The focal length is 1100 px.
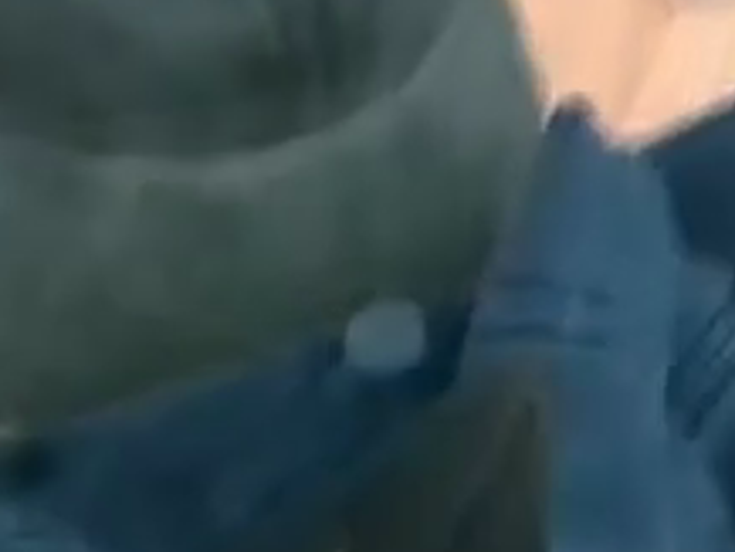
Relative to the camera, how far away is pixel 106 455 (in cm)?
23.6

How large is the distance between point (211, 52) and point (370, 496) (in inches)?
5.78

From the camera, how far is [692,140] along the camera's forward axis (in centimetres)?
26.3

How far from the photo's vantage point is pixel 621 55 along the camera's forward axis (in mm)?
309

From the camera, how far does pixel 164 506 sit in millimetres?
227

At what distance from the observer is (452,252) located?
0.827 feet

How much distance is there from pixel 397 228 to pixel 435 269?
1.3 cm

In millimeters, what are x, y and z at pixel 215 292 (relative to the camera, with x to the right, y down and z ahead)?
(-30, 3, 239)

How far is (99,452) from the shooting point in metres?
0.238

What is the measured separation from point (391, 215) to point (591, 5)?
11.3 cm

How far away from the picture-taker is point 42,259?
235 millimetres

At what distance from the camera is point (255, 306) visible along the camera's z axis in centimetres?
24.1

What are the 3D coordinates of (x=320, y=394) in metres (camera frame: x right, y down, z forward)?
(-0.008, 0.024, 0.231)

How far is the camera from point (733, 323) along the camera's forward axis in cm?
23.3

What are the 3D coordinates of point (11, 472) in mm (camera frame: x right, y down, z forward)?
(-68, 39, 243)
